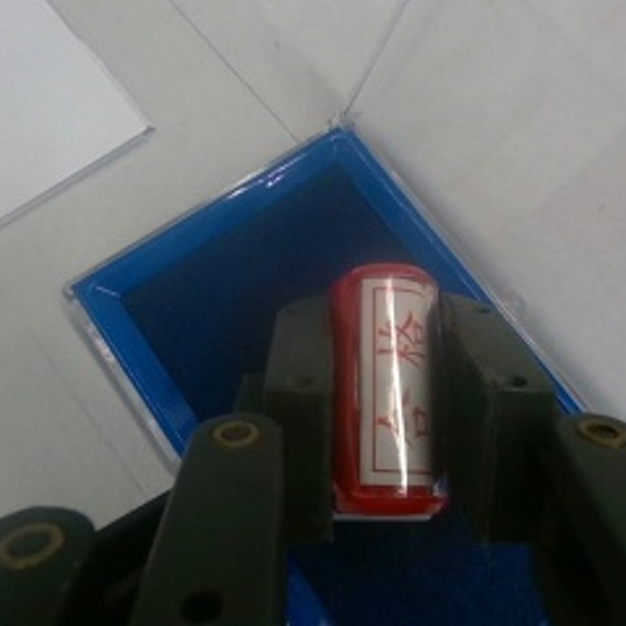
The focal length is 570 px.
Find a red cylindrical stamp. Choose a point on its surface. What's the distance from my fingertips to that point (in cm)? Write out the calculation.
Where the fingertips would meet: at (377, 345), depth ≈ 11.2 cm
Red cylindrical stamp: at (384, 293), depth ≈ 10.1 cm
Forward = object depth - fingertip depth = 10.1 - 11.2 = -1.1 cm
Right of the fingertips ≈ 0.0 cm
Down from the fingertips ≈ -1.0 cm
Straight-line distance = sqrt(forward^2 + right^2 + down^2) = sqrt((-1.1)^2 + 0.0^2 + (-1.0)^2) = 1.5 cm
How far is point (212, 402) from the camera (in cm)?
13.0
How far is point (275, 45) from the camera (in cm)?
18.0
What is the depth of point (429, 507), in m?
0.091
